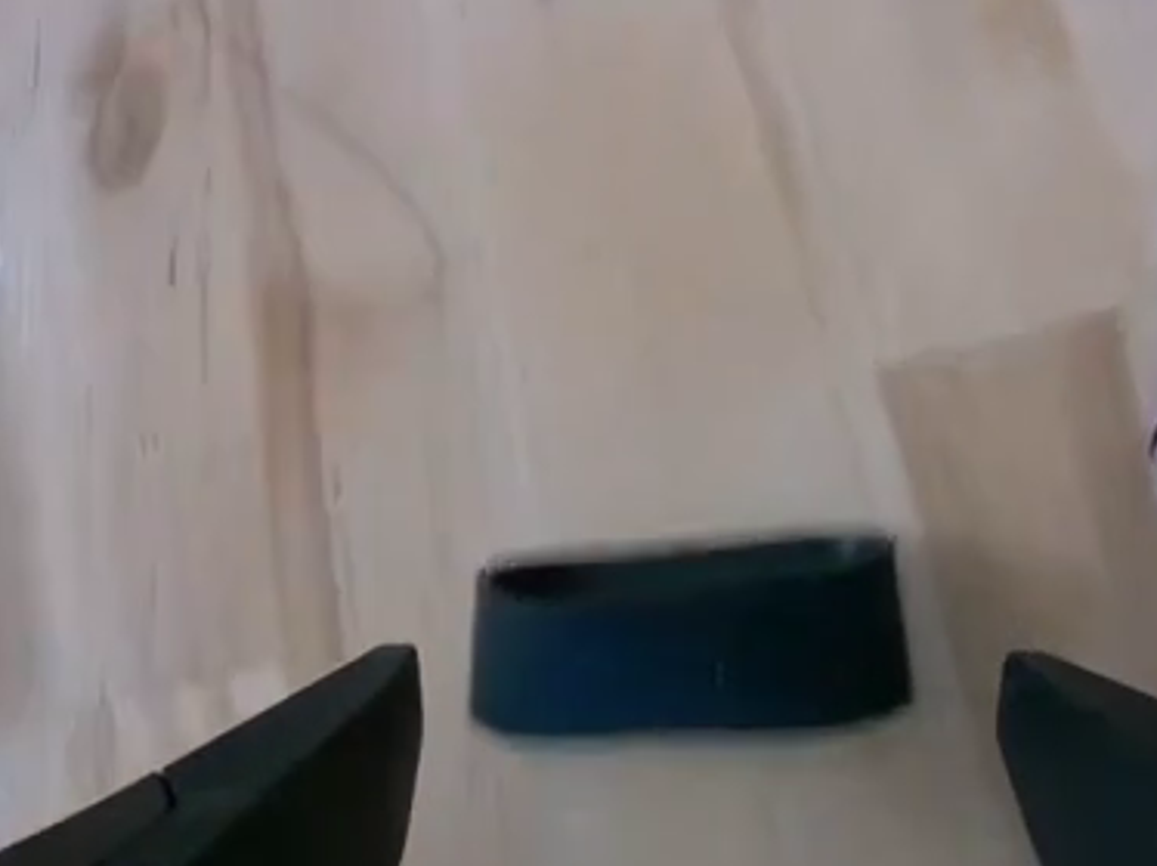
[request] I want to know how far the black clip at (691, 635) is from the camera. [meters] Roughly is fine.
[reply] Maybe 0.12 meters.
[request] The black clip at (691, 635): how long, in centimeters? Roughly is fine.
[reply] Looks like 5 centimeters.
